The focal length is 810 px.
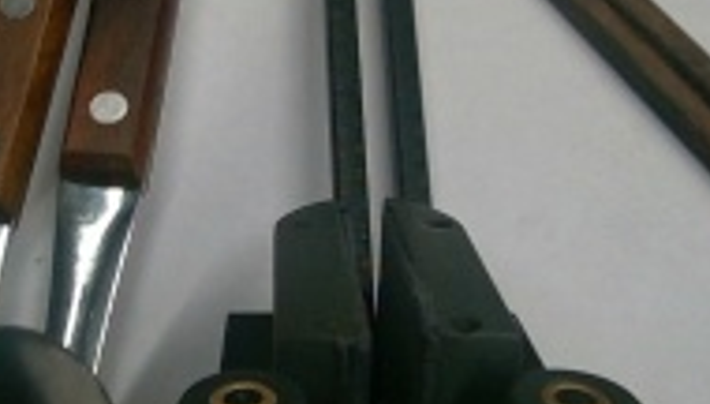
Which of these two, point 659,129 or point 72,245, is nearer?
point 72,245

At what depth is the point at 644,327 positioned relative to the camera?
13.0 cm

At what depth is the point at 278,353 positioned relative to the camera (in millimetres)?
75

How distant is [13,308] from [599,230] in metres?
0.093

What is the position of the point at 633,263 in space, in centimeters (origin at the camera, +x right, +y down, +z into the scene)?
(4.5, 1.0, 13.6)

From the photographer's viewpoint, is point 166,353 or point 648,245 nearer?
point 166,353

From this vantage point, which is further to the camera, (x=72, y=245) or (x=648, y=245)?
(x=648, y=245)

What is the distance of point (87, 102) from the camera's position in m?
0.122

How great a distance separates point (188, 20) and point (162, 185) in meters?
0.035

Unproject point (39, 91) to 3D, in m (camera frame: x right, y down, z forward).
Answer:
(-0.050, -0.017, 0.124)

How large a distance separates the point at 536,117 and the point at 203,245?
0.064 m

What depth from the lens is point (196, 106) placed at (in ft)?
0.451

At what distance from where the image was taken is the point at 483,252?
132mm

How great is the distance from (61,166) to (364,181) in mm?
45

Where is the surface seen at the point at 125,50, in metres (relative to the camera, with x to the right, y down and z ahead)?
(-0.037, -0.024, 0.129)

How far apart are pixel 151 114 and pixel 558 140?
0.071 meters

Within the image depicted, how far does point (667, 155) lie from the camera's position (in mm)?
149

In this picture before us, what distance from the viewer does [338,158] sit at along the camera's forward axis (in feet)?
0.419

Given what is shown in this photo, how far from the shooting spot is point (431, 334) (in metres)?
0.075

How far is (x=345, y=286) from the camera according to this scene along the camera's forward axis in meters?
0.083
